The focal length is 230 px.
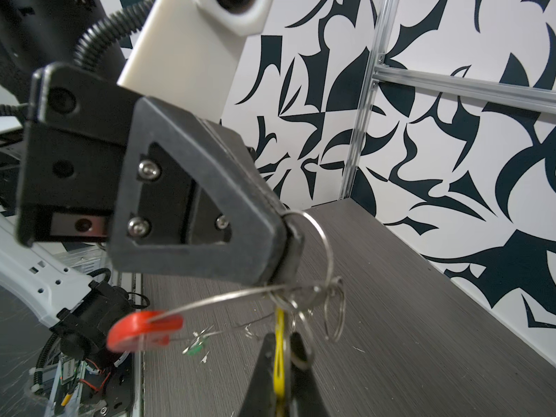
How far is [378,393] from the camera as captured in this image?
1.291 feet

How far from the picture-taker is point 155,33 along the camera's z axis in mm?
98

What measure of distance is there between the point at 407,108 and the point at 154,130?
2.449 feet

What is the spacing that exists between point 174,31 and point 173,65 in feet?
0.040

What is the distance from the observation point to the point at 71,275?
1.131ft

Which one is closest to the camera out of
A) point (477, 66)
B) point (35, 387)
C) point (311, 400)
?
point (311, 400)

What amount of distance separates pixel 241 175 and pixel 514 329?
2.466ft

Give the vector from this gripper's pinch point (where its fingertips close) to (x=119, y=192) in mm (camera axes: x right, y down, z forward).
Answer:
(-64, -57, 0)

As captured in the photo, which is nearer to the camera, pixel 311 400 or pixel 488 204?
pixel 311 400

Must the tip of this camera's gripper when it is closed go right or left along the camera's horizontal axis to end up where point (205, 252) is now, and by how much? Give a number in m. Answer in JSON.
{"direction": "left", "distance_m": 0.022}

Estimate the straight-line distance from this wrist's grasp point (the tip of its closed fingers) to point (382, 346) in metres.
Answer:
0.464

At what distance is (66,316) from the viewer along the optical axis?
1.058 ft

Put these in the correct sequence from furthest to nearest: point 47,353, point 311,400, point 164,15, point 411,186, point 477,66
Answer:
point 411,186 > point 477,66 > point 47,353 > point 164,15 > point 311,400

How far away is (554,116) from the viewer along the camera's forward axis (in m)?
0.415

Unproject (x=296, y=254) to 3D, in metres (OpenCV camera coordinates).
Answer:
(0.005, 0.012, 0.062)

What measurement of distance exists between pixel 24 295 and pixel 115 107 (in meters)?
0.392

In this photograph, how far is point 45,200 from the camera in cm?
8.8

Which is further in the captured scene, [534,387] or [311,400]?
[534,387]

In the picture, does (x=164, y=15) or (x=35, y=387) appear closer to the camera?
(x=164, y=15)

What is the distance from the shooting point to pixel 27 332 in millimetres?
445

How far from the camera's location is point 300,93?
67.3 centimetres

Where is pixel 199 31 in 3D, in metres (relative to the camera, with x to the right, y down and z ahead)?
(-0.034, -0.072, 0.103)

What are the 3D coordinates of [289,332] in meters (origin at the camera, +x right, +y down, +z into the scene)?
(0.005, 0.045, 0.088)

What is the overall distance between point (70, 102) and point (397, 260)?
71.5cm

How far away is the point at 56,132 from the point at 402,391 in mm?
537

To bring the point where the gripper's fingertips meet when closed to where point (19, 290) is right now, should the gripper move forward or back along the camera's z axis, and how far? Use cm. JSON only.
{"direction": "forward", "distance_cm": 22.3}

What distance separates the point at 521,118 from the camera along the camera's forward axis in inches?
17.86
